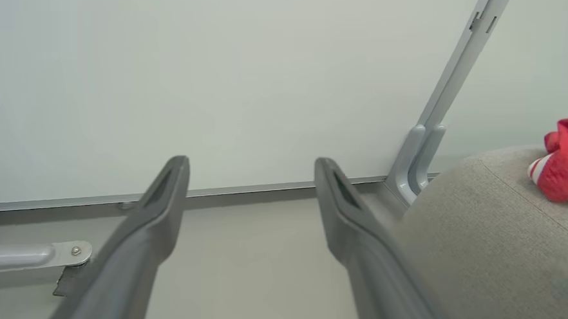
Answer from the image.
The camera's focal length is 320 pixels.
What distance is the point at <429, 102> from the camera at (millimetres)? 767
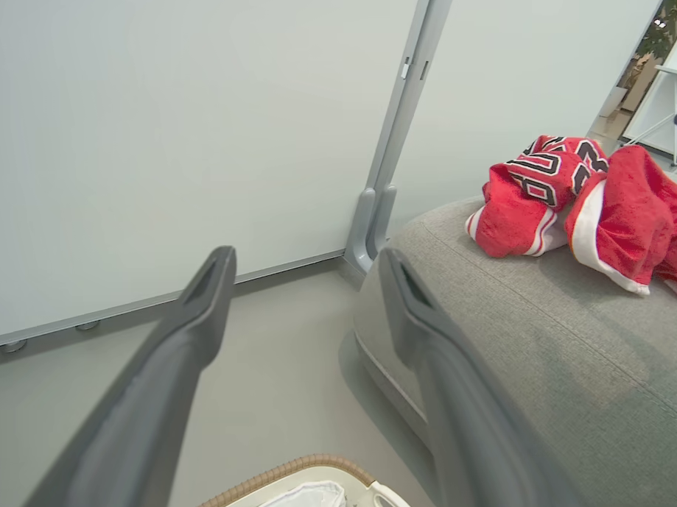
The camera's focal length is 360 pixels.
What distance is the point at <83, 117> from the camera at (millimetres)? 383
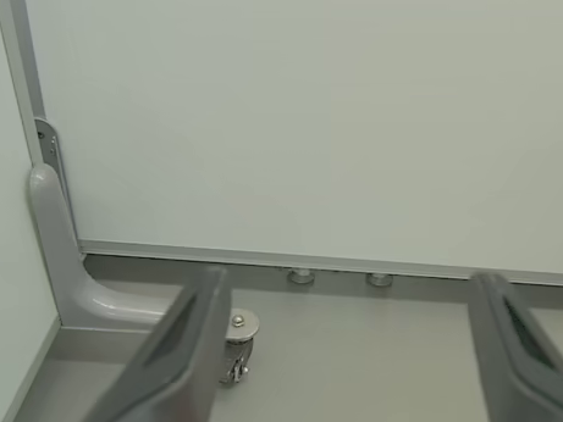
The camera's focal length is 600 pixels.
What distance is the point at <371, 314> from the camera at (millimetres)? 786
